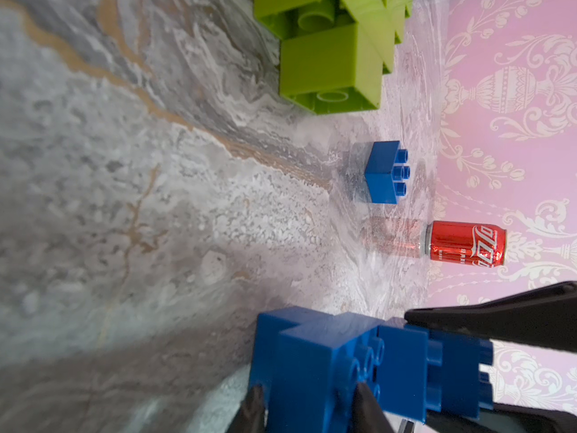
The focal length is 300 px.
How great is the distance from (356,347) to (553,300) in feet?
0.230

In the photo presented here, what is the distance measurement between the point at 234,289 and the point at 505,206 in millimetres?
646

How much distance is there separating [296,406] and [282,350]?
0.015 m

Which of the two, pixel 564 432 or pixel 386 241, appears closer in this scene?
pixel 564 432

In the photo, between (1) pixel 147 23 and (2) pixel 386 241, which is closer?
(1) pixel 147 23

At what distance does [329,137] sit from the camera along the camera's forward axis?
16.1 cm

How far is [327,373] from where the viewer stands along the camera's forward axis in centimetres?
8.4

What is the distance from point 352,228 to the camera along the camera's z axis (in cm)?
20.0

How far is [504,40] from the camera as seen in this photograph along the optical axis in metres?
0.557

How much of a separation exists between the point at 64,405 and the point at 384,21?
154 mm

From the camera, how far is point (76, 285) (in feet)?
0.213

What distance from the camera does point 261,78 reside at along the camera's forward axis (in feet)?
0.365

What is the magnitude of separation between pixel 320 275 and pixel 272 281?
0.147ft

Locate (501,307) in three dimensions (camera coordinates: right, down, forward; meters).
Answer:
(0.084, 0.033, 0.111)

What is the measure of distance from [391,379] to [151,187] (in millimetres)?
108

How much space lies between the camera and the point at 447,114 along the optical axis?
615 millimetres

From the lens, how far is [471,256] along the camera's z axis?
18.01 inches

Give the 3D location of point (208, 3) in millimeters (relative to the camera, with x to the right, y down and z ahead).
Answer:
(-22, -57, 90)

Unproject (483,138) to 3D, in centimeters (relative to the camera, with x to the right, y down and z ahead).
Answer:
(39.3, -14.7, 58.2)

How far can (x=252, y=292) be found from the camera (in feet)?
0.373

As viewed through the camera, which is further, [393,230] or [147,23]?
[393,230]

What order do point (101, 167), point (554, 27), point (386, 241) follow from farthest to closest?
point (554, 27) → point (386, 241) → point (101, 167)

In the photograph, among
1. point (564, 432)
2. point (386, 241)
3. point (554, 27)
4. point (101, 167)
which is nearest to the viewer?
point (101, 167)
